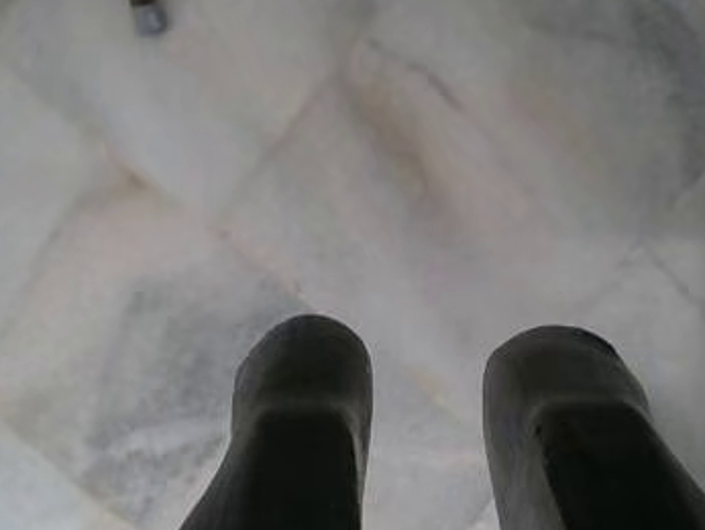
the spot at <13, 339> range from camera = 70.5 cm
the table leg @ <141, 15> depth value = 67.4 cm
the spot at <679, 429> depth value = 60.4 cm
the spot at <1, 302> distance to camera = 70.9 cm
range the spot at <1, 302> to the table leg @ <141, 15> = 26.7 cm
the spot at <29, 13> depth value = 71.5 cm
